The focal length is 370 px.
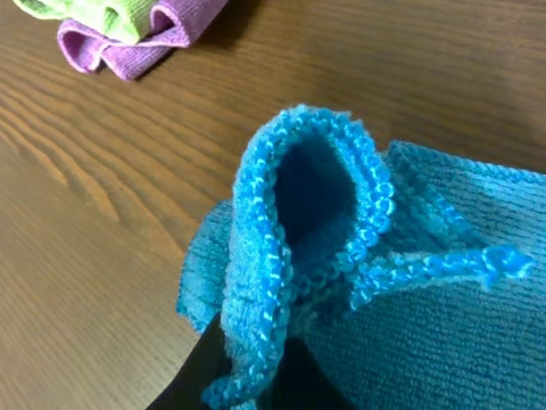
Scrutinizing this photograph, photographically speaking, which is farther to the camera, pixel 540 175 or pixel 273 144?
pixel 540 175

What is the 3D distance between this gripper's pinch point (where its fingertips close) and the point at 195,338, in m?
0.10

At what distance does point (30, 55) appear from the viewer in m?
0.32

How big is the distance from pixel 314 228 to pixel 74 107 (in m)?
0.25

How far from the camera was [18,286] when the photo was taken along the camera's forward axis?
23.1 cm

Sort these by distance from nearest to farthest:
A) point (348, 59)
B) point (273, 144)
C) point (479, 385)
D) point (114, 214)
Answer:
point (273, 144) < point (479, 385) < point (348, 59) < point (114, 214)

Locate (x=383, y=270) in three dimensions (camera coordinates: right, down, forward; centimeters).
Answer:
(2.6, 1.5, 8.8)

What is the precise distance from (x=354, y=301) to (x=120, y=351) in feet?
0.51

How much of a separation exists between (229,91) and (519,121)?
14.8 cm

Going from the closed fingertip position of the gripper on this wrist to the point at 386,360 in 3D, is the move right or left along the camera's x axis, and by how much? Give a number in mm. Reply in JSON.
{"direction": "right", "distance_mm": 47}

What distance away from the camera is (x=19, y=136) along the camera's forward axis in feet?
0.94

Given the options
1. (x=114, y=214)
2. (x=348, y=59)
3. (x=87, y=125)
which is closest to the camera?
(x=348, y=59)

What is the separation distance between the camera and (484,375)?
0.13m

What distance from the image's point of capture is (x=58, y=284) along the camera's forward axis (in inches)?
8.67

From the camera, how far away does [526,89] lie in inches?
6.54

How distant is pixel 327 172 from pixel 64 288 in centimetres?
19.9

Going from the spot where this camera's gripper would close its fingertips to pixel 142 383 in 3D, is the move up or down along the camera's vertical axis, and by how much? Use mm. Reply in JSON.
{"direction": "down", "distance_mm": 55}

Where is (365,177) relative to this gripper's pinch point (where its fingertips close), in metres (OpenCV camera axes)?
(0.029, -0.041, -0.007)

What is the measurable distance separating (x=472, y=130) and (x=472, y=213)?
0.163 feet

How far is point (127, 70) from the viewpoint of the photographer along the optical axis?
24.0 cm

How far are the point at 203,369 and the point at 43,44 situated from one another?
36.4cm

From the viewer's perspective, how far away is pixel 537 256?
134mm

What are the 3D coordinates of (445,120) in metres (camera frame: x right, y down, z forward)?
(0.078, -0.039, 0.173)

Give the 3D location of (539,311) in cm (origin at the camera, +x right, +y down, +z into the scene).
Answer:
(8.9, 3.6, 13.1)

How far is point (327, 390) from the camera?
62mm

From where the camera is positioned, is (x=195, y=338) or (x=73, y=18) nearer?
(x=195, y=338)

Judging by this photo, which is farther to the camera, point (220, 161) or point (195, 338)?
point (220, 161)
